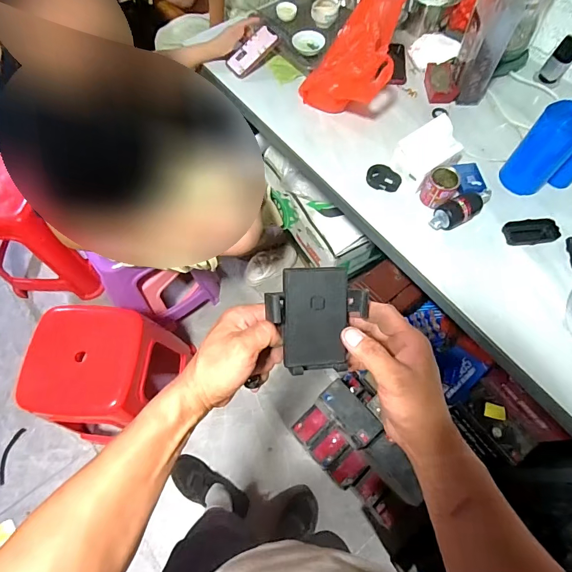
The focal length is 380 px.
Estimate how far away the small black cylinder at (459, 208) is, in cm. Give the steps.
Endpoints: (429, 225), (491, 194)
True size ≈ 14.8 cm
Size in the image = √((491 − 429)² + (225 − 194)²) = 69 px
Depth = focal length × true size / size in the image = 380 × 14.8 / 69 = 81.5 cm
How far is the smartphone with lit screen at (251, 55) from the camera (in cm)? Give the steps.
Endpoints: (273, 32), (232, 73)
True size ≈ 15.3 cm
Size in the image = √((273 − 232)² + (73 − 32)²) = 58 px
Depth = focal length × true size / size in the image = 380 × 15.3 / 58 = 100.2 cm
